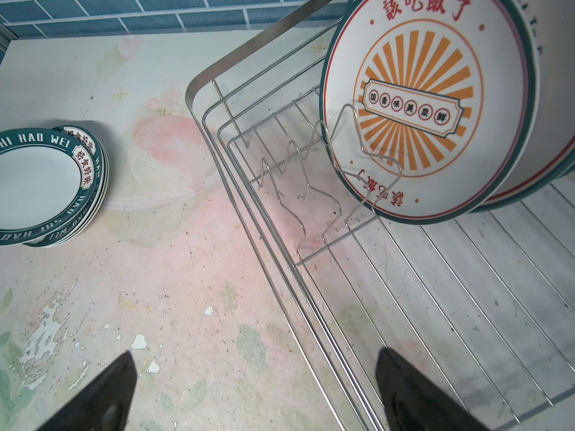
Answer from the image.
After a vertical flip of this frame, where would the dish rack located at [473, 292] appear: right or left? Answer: right
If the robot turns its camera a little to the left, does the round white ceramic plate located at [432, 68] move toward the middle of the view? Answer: no
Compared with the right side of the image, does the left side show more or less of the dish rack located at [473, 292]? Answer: less
